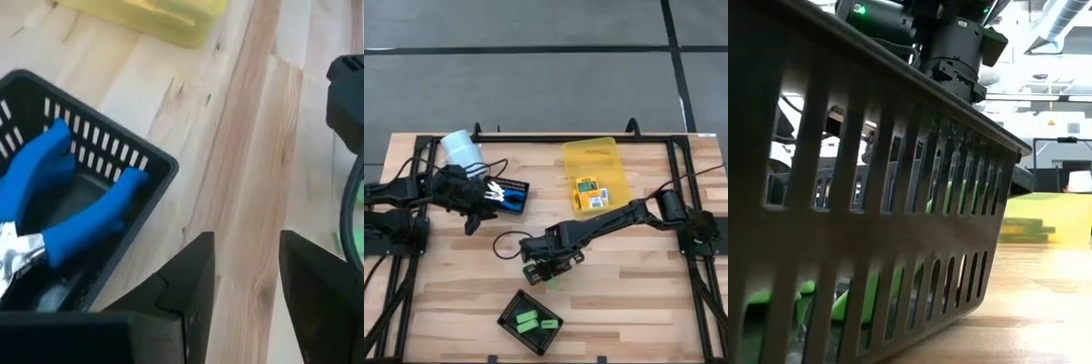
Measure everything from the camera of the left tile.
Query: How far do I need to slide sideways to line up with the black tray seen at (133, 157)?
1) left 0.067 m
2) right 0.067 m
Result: 1
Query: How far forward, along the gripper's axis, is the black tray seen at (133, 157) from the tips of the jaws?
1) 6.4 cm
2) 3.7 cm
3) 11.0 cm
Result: 3
